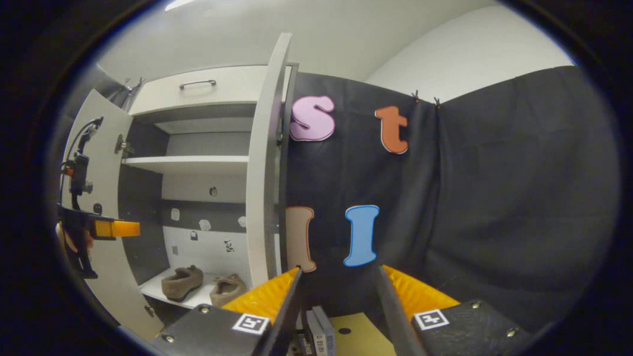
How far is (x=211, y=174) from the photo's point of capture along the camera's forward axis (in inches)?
24.44

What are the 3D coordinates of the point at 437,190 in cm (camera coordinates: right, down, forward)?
(59.7, 6.1, 81.3)

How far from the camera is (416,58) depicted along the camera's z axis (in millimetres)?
1290

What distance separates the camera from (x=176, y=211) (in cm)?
58.8

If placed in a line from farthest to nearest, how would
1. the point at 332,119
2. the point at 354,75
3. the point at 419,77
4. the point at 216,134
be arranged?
the point at 354,75, the point at 419,77, the point at 332,119, the point at 216,134

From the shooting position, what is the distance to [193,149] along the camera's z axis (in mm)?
638

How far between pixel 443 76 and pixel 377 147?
0.99 metres

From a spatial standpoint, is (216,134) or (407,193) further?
(407,193)

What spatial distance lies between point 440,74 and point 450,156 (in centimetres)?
85.5

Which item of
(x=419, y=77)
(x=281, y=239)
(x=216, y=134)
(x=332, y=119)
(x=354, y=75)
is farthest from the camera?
(x=354, y=75)

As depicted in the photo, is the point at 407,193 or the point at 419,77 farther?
the point at 419,77

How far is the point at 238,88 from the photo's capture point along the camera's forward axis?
0.41 meters

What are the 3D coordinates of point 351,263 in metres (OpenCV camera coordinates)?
(0.137, 0.399, 0.710)

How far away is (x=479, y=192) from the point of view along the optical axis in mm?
594

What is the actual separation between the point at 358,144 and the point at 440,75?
106.5 cm

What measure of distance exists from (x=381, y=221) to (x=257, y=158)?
70.8 centimetres

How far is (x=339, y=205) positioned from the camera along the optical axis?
0.73 metres

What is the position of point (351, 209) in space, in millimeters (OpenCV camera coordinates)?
(137, 138, 729)

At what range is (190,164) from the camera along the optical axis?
42.7 cm

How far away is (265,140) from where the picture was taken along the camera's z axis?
0.521 feet

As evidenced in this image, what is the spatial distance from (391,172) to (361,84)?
0.53 meters

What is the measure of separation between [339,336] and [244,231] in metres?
0.61
